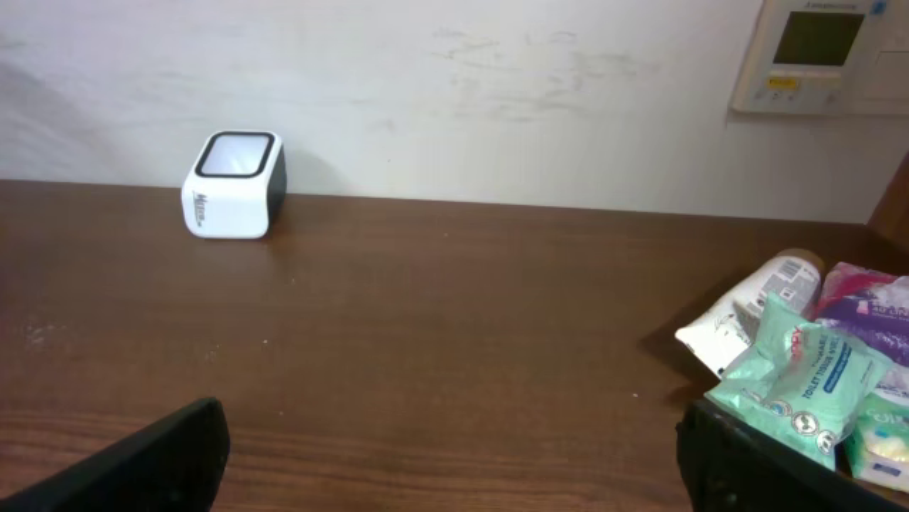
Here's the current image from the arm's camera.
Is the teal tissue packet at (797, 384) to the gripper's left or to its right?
Right.
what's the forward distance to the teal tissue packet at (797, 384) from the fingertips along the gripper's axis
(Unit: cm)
15.8cm.
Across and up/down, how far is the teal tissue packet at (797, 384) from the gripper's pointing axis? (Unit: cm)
21.8cm to the right; 12.4cm down.
